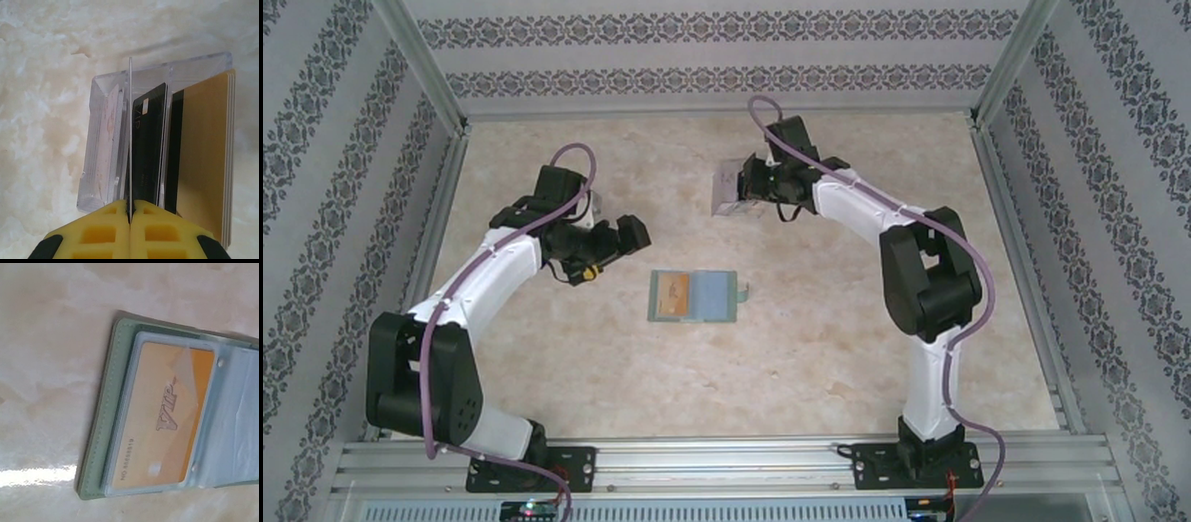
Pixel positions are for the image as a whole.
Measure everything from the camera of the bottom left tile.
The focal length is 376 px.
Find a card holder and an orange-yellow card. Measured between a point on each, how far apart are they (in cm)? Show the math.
Card holder: at (102, 428), depth ≈ 20.7 cm
Orange-yellow card: at (168, 415), depth ≈ 22.1 cm
Gap across the image ≈ 3.8 cm
Depth gap = 22.1 - 20.7 = 1.4 cm
Total distance = √(gap across the image² + depth gap²) = √(3.8² + 1.4²) = 4.0 cm
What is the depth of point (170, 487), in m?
0.234
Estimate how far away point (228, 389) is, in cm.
24.2
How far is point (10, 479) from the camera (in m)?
0.189
